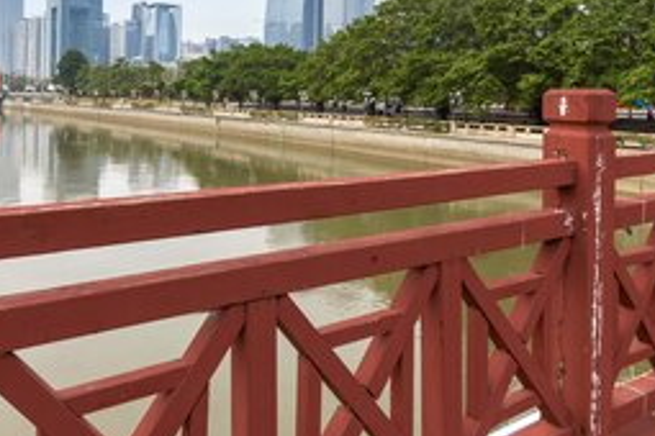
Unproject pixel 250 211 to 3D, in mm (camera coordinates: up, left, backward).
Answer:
(18, 187, -1778)

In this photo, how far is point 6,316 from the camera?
1.33m

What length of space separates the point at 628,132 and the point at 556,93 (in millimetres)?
30326

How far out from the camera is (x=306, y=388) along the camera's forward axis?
6.65 feet

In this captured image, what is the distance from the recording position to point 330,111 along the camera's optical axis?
5945 centimetres

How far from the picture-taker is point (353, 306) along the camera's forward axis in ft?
37.6

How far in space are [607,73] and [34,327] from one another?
100 ft

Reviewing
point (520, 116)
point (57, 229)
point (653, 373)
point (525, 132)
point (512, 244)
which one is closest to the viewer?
point (57, 229)

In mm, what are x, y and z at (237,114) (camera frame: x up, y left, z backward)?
(8333, 7326, -59624)

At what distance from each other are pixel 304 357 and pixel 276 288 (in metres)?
0.26

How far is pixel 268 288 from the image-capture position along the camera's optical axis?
5.71 ft

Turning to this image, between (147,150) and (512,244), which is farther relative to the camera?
(147,150)

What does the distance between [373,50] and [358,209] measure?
137 feet

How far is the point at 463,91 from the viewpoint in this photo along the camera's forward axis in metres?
35.8

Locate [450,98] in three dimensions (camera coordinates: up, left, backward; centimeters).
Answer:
(604, -593, -3873)

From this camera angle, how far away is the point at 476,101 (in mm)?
33588

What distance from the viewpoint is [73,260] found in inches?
547

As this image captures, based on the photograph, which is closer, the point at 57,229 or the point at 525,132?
the point at 57,229

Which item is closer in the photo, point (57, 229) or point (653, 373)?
point (57, 229)

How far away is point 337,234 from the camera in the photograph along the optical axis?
57.5 ft

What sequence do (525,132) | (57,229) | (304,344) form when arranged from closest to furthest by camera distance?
(57,229) < (304,344) < (525,132)

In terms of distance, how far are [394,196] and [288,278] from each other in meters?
0.46

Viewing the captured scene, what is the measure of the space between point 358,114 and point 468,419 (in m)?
54.4
